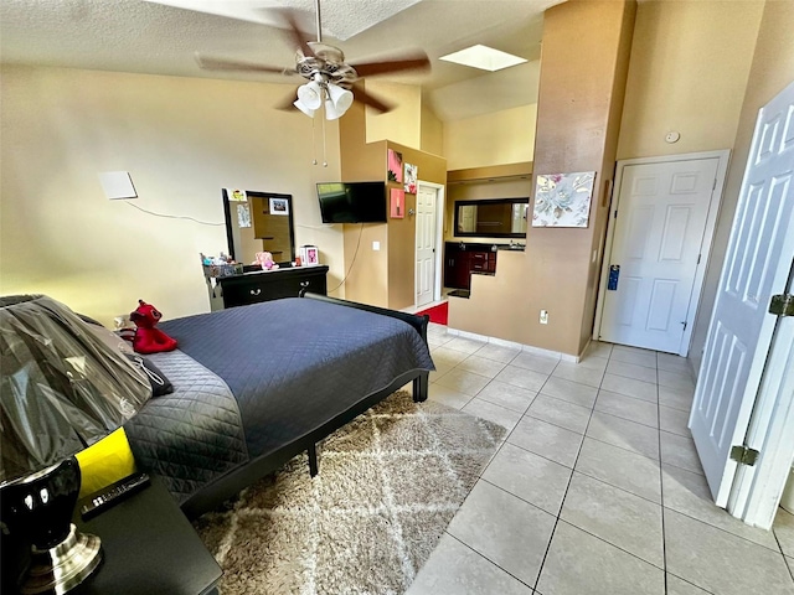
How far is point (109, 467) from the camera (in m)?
1.083
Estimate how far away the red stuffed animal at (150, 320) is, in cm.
176.9
